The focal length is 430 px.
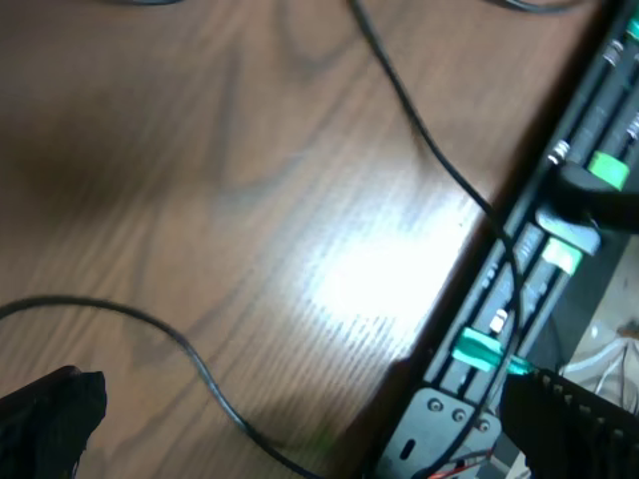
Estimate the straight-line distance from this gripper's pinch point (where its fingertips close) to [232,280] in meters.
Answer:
0.196

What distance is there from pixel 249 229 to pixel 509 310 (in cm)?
18.2

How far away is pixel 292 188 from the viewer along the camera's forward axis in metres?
0.281

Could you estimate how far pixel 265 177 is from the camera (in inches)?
10.93

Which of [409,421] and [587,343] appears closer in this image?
[409,421]

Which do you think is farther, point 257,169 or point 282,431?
point 282,431

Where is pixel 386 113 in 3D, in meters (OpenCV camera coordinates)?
(0.043, -0.082, 0.283)

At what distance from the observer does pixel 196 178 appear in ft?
0.891

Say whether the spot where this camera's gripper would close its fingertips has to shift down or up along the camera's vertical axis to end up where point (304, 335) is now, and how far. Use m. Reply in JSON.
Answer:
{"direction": "down", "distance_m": 0.032}

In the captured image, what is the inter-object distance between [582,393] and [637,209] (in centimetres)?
19.3

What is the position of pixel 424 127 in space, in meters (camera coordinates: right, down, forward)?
(0.068, -0.074, 0.285)

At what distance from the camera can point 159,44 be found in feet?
0.844

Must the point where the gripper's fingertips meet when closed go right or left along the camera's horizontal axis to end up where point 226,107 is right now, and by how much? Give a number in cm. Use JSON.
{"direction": "left", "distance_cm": 5.4}

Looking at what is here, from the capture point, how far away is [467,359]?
287 millimetres

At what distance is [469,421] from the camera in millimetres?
284

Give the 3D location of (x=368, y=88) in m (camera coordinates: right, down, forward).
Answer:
(0.031, -0.097, 0.279)

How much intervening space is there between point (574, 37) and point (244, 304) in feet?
0.934

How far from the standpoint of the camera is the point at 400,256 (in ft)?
0.977

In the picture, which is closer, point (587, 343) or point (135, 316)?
point (135, 316)

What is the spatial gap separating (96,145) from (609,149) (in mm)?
328

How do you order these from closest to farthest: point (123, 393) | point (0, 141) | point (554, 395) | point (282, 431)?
point (554, 395), point (0, 141), point (123, 393), point (282, 431)

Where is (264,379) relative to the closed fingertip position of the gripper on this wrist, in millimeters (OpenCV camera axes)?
(-34, 63, 201)

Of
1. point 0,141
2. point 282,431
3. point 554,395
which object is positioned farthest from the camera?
point 282,431

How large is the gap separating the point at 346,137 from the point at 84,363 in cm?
22.6

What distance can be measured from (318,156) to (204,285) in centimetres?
11.3

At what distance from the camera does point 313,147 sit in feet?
0.916

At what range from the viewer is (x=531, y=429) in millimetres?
89
